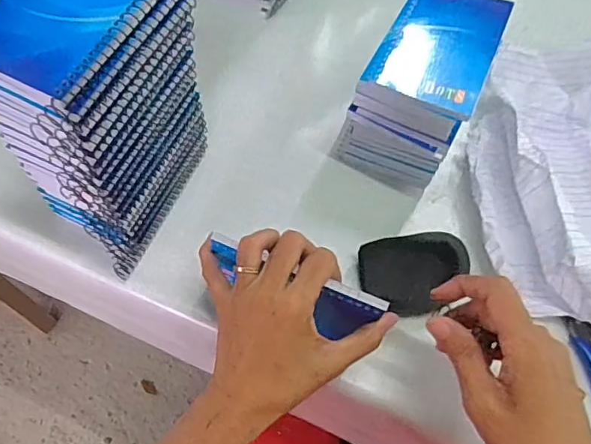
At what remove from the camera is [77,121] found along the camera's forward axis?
29.7cm

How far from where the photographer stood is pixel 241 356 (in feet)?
1.11

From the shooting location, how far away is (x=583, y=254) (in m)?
0.43

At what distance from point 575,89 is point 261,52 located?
293 millimetres

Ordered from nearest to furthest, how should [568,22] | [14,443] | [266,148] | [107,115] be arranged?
[107,115]
[266,148]
[568,22]
[14,443]

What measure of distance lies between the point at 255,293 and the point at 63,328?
0.96 meters

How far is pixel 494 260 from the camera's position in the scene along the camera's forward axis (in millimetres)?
461

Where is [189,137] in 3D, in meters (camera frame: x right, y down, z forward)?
(-0.094, -0.071, 0.451)

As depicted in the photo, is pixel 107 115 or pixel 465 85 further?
pixel 465 85

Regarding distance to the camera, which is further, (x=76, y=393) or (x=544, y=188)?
(x=76, y=393)

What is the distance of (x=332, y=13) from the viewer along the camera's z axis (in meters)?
0.60

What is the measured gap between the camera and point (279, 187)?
19.39 inches

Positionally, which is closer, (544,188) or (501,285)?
(501,285)

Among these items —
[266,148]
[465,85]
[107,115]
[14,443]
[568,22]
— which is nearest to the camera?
[107,115]

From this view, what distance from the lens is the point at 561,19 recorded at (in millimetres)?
623

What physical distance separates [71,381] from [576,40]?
107.4 cm

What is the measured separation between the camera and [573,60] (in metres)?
0.54

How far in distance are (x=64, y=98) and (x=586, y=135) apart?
47.1cm

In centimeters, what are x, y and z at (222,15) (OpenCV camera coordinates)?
(-8.4, -21.7, 58.1)

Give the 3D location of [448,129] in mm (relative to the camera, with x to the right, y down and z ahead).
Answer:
(114, -69, 443)

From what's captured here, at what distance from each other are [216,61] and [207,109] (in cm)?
6.2

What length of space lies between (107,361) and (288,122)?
849 mm

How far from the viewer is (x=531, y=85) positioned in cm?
55.1
